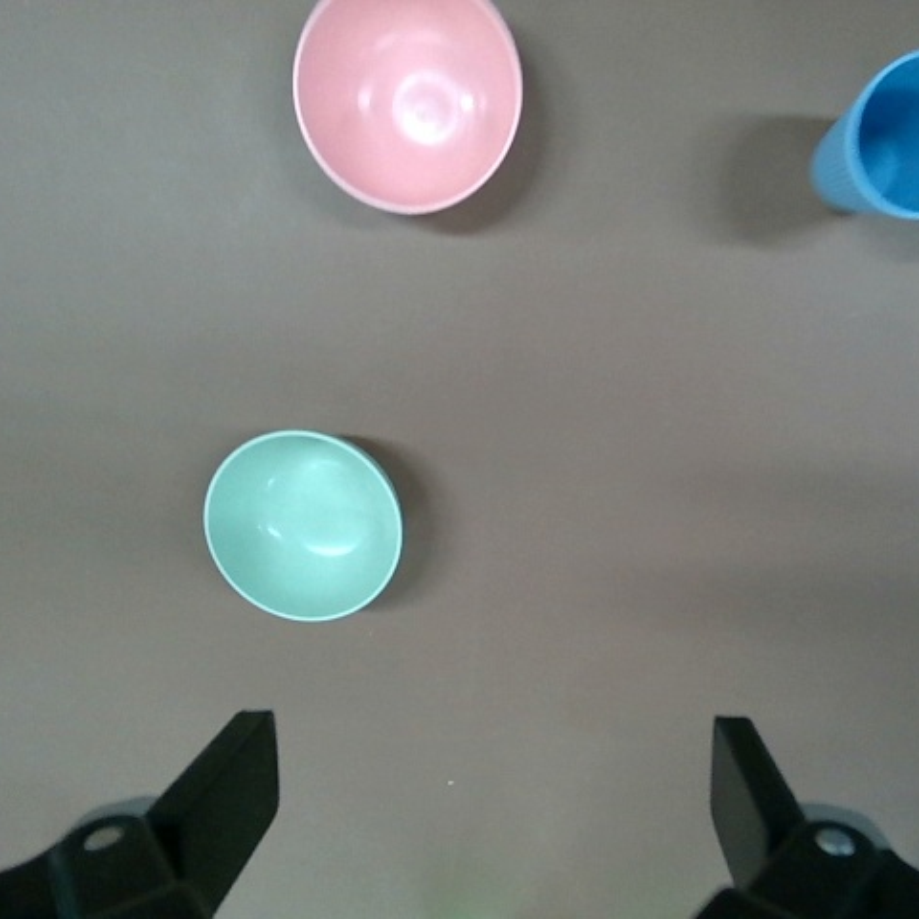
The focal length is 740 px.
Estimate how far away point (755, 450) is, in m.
0.530
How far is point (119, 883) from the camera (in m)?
0.095
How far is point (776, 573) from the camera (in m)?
0.550
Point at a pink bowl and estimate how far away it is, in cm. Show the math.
Position in the image: (406, 85)
Opposite edges: (297, 107), (519, 107)
Size in the image = 519 - 297 = 222 px
Actual size: about 13.3 cm
Depth = focal length * actual size / size in the image = 740 * 13.3 / 222 = 44.3 cm
